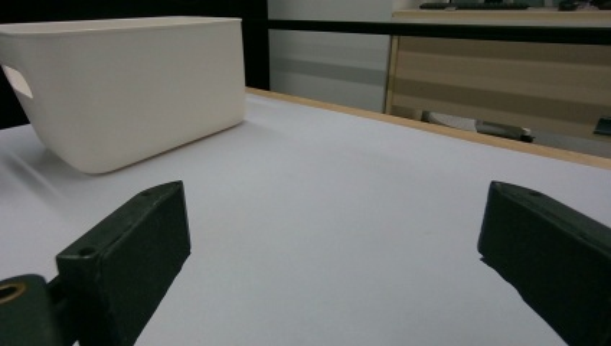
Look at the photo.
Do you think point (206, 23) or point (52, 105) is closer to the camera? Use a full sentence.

Comparing how far point (206, 23) and point (52, 105) are from the camera, the nearer is point (52, 105).

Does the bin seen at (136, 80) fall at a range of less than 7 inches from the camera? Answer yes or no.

no

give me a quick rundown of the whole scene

A white tabletop with a wooden edge fills most of the view, with a white plastic bin standing on it at the left. Two dark gripper fingers come in from the left and right, with nothing held between them. Behind the table there's a dark horizontal bar and some wooden furniture with dark items on top.

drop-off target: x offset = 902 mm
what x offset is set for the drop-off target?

902 mm

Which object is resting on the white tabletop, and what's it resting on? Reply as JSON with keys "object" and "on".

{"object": "white bin", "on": "white tabletop"}

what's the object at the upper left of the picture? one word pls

Bin

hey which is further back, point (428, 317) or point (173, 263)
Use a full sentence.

In this photo, of point (428, 317) and point (173, 263), the more distant one is point (428, 317).

